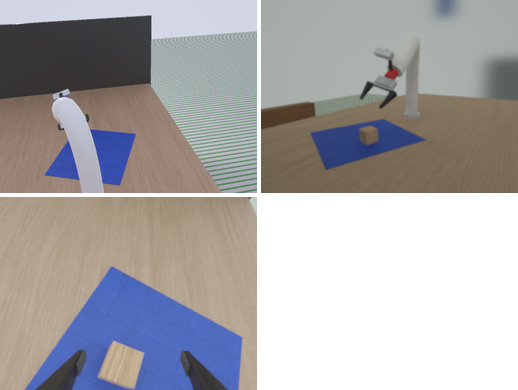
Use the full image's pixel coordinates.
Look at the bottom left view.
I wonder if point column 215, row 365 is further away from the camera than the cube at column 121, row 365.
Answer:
yes
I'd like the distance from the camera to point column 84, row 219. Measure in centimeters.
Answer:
about 40.8 cm
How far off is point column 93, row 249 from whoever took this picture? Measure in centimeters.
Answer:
about 37.3 cm
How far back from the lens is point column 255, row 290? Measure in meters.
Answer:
about 0.436 m
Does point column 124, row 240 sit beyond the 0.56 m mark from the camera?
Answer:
no
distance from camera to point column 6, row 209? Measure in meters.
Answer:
about 0.368 m
